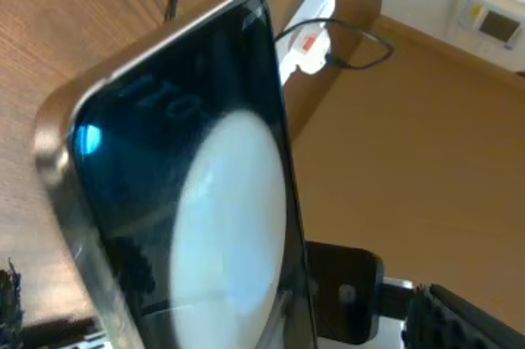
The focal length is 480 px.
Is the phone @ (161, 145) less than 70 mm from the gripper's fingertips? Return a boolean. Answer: true
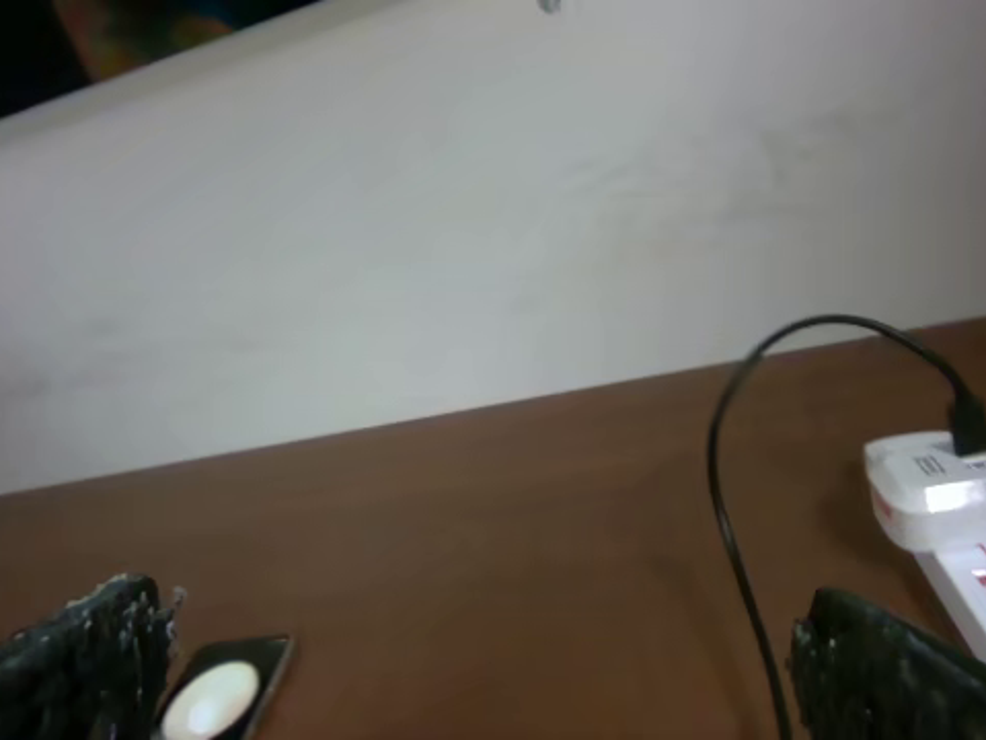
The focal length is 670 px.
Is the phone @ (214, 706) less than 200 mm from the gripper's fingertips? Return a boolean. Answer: false
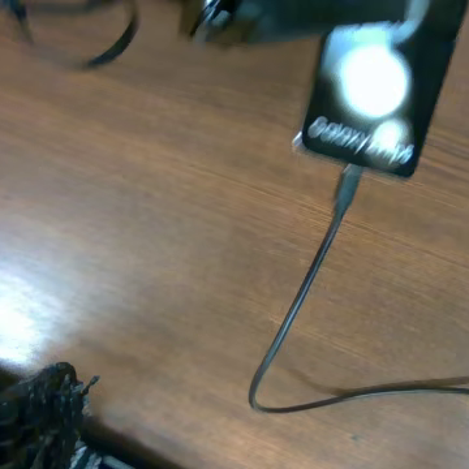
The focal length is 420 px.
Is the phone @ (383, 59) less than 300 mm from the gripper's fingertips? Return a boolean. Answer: true
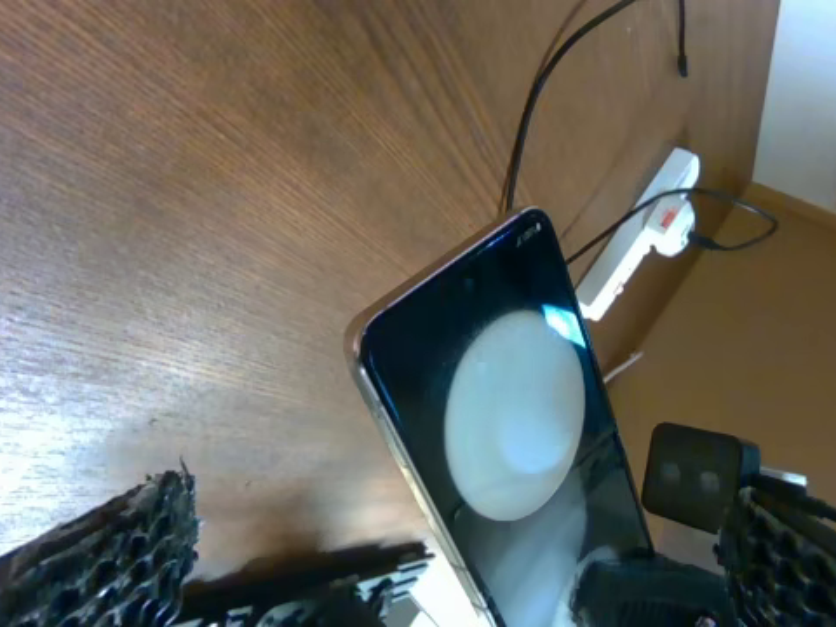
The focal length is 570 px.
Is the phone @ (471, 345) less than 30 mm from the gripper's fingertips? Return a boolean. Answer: false
